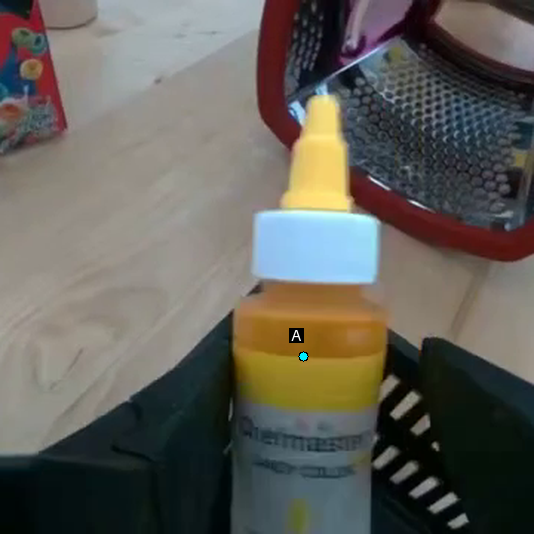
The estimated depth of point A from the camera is 8.9 cm.
